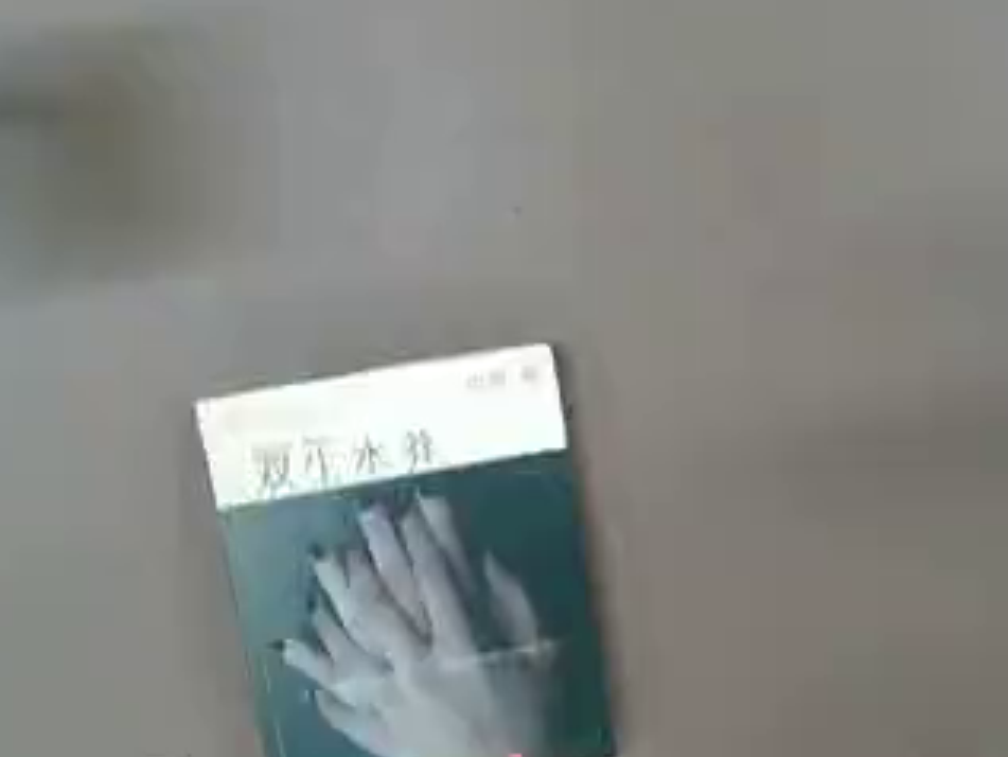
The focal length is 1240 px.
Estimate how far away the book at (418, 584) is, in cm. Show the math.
True span ≈ 16.2 cm
Opposite edges: (240, 618), (584, 553)
Span in pixels = √((584 − 240)² + (618 − 553)²) = 350 px
Depth = focal length × true span / span in pixels = 1240 × 16.2 / 350 = 57.4 cm
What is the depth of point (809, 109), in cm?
57.4
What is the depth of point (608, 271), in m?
0.587
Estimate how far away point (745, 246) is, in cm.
58.5
